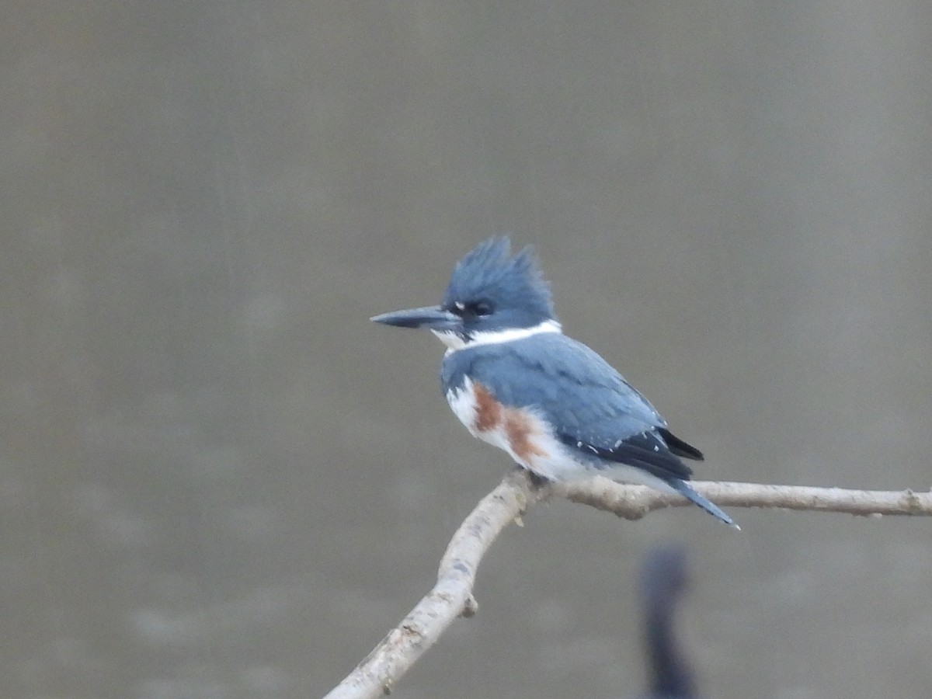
> the depth at the bird near <544, 381>, in centimetres? Format: JSON
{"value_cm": 95.5}
> If you stretched a string from the point at <500, 276> straight to the bird near <544, 381>, how long would it be, in centimetres? Format: JSON
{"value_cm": 8.1}
> how far away is the point at <502, 332> from the camera in this shot
(in centimetres) Format: JSON
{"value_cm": 98.7}
> Need depth of the point at <500, 276> from the camera. (in centimetres) Format: JSON
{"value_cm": 99.1}
